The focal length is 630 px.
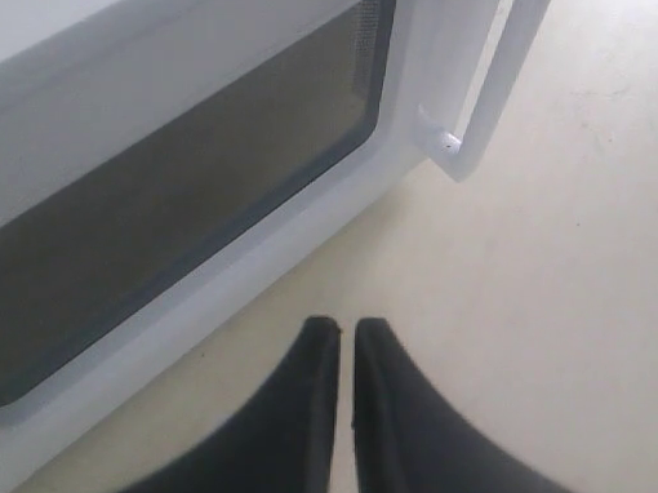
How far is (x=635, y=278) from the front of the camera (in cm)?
38.0

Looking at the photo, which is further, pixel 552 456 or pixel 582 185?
pixel 582 185

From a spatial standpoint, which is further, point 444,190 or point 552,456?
point 444,190

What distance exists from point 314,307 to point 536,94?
0.220 meters

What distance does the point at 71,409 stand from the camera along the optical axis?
0.971 feet

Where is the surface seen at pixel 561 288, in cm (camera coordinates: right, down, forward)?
(13.9, 2.5, 37.7)

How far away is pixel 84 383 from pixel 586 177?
319mm

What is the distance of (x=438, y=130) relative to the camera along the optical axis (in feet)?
1.134

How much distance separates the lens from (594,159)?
1.365 ft

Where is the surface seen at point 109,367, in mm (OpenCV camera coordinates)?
(-99, 54, 296)

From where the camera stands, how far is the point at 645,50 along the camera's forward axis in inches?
17.93

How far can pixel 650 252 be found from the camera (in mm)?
387

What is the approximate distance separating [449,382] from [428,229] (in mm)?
96

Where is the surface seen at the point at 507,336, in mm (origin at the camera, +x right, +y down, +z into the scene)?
(103, 52, 366)

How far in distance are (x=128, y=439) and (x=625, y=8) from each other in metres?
0.455

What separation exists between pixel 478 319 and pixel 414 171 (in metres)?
0.107

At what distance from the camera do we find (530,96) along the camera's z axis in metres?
0.439

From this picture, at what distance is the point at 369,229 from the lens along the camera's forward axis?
39.7cm

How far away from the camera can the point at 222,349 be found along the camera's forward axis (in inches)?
14.47
